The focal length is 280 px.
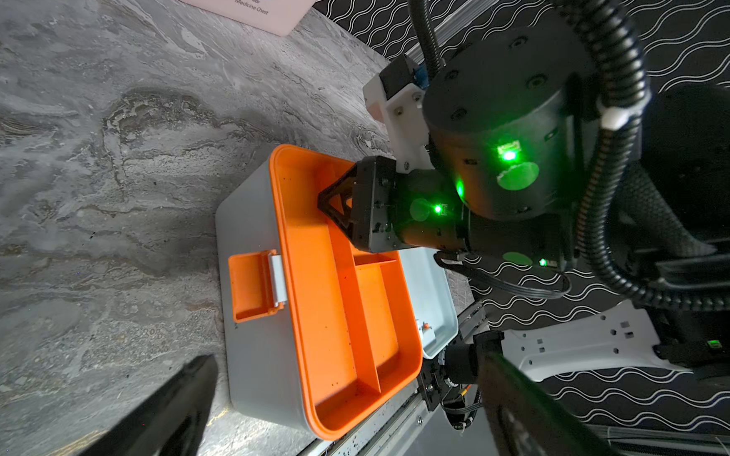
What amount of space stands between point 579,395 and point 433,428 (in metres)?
0.438

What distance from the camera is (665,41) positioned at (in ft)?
1.846

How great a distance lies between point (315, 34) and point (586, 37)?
0.615 meters

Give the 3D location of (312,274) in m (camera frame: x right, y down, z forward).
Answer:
(-0.049, 0.039, 0.256)

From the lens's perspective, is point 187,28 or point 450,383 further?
point 450,383

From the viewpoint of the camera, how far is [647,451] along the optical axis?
61.7cm

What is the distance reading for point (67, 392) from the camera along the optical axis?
7.54 inches

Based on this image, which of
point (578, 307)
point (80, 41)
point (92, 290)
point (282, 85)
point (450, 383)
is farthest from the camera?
point (578, 307)

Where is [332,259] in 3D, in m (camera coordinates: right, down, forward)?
(-0.033, 0.029, 0.280)

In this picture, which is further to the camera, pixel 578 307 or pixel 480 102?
pixel 578 307

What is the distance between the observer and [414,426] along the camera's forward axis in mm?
454

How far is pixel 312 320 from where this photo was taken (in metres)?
0.244

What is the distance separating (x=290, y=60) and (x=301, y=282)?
1.343 ft

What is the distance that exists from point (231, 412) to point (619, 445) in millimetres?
811

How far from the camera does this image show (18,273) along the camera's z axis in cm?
18.7

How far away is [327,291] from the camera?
26.4 cm

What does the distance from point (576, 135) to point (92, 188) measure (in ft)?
1.113

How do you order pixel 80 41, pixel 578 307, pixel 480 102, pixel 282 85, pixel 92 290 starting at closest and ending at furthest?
pixel 480 102
pixel 92 290
pixel 80 41
pixel 282 85
pixel 578 307

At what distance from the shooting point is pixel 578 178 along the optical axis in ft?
0.381

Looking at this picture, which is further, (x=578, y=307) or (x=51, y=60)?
(x=578, y=307)

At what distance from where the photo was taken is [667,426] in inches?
23.98

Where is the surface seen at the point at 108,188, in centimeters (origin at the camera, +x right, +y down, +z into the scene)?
(-23.0, -3.3, 23.7)

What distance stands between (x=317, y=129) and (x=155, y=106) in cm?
24.8
